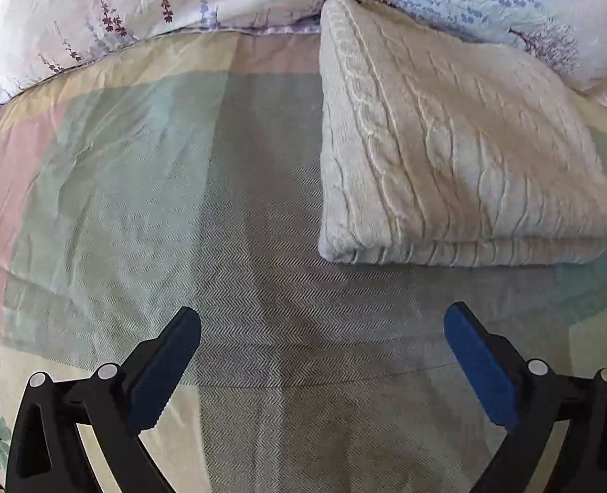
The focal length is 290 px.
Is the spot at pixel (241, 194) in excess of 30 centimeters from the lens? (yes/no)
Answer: no
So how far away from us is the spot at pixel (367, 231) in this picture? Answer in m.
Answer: 0.134 meters
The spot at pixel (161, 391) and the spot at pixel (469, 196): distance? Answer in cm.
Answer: 16.4 centimeters
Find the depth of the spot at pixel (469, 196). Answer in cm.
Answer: 13.8 centimeters
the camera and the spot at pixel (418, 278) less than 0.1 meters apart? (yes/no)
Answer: no
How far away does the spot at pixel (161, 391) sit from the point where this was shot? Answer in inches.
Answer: 3.1 inches
